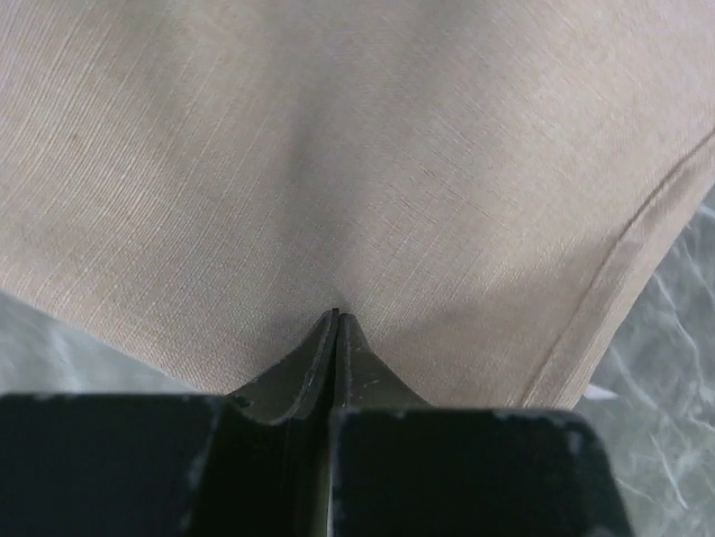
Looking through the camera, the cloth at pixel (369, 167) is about 141mm away.
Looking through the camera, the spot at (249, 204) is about 139mm away.
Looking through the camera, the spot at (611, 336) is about 168mm away.
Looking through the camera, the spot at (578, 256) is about 159mm away.
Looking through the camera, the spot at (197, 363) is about 150mm away.
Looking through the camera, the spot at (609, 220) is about 157mm away.
